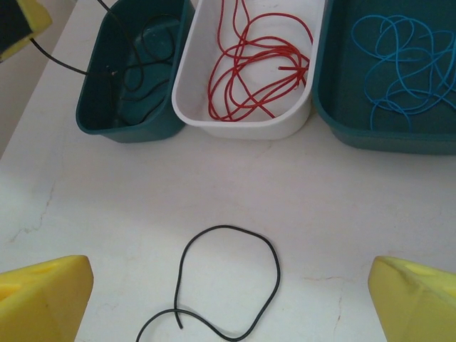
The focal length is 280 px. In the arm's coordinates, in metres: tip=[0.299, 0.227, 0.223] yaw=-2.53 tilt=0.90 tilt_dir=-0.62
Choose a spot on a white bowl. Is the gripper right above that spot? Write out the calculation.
White bowl: pixel (201, 53)
Going straight down, the gripper lands at: (310, 275)
Offset right in the image ≈ -0.109 m
Offset up in the image ≈ 0.277 m
Image right, in the arm's axes = (cos(yaw), sin(yaw)) = (cos(-2.53), sin(-2.53)) = (-0.819, -0.574)
Image up, in the arm's axes = (-sin(yaw), cos(yaw)) = (0.574, -0.819)
Move = offset right × image right + offset up × image up = -0.109 × (-0.819, -0.574) + 0.277 × (0.574, -0.819) = (0.248, -0.164) m
Goal = tip + move = (0.299, 0.227) + (0.248, -0.164) = (0.547, 0.063) m
Length of the move = √(0.248² + (-0.164)²) = 0.297 m
Lined up (within 0.02 m)? 0.297 ≥ 0.02, so no
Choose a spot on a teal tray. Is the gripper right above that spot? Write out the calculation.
Teal tray: pixel (343, 105)
Going straight down, the gripper lands at: (310, 275)
Offset right in the image ≈ 0.053 m
Offset up in the image ≈ 0.177 m
Image right, in the arm's axes = (cos(yaw), sin(yaw)) = (cos(-2.53), sin(-2.53)) = (-0.819, -0.574)
Image up, in the arm's axes = (-sin(yaw), cos(yaw)) = (0.574, -0.819)
Move = offset right × image right + offset up × image up = 0.053 × (-0.819, -0.574) + 0.177 × (0.574, -0.819) = (0.058, -0.175) m
Goal = tip + move = (0.299, 0.227) + (0.058, -0.175) = (0.357, 0.052) m
Length of the move = √(0.058² + (-0.175)²) = 0.184 m
Lined up (within 0.02 m)? 0.184 ≥ 0.02, so no
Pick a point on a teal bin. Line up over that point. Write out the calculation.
Teal bin: pixel (124, 108)
Going straight down, the gripper lands at: (310, 275)
Offset right in the image ≈ -0.268 m
Offset up in the image ≈ 0.252 m
Image right, in the arm's axes = (cos(yaw), sin(yaw)) = (cos(-2.53), sin(-2.53)) = (-0.819, -0.574)
Image up, in the arm's axes = (-sin(yaw), cos(yaw)) = (0.574, -0.819)
Move = offset right × image right + offset up × image up = -0.268 × (-0.819, -0.574) + 0.252 × (0.574, -0.819) = (0.364, -0.053) m
Goal = tip + move = (0.299, 0.227) + (0.364, -0.053) = (0.663, 0.174) m
Length of the move = √(0.364² + (-0.053)²) = 0.368 m
Lined up already (within 0.02 m)? 0.368 ≥ 0.02, so no
